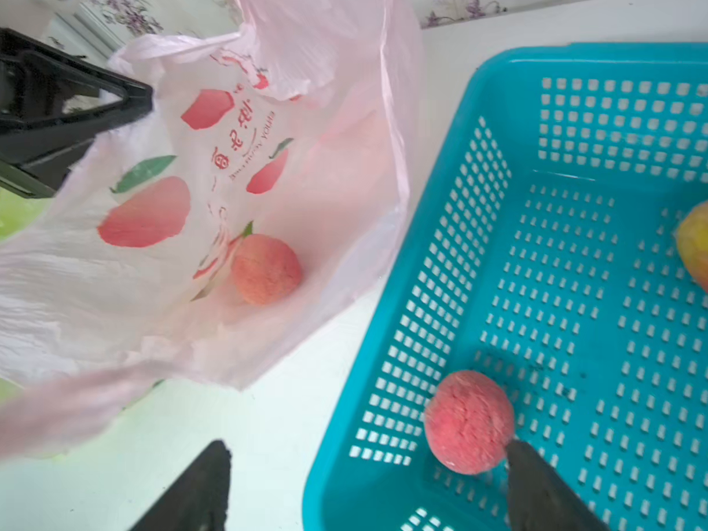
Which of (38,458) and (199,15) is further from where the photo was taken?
(199,15)

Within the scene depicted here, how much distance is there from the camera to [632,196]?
31.8cm

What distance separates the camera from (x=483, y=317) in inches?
13.14

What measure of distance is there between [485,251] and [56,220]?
0.994 ft

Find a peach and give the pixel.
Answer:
(267, 268)

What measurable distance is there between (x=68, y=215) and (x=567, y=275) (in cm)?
34.6

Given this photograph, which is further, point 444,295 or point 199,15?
point 199,15

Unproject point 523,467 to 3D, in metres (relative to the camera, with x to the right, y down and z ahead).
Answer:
(0.038, 0.042, 0.089)

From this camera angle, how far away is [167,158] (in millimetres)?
238

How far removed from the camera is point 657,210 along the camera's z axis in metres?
0.31

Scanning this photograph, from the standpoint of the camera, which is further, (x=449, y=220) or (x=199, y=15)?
(x=199, y=15)

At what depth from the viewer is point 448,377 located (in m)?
0.29

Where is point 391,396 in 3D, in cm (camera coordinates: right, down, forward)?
(2.7, 8.4, 27.5)

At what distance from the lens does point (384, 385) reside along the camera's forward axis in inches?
10.54

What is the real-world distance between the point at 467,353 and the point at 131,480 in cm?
38.2

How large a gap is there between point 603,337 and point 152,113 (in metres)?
0.34

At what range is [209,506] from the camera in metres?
0.09

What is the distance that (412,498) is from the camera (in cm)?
29.6
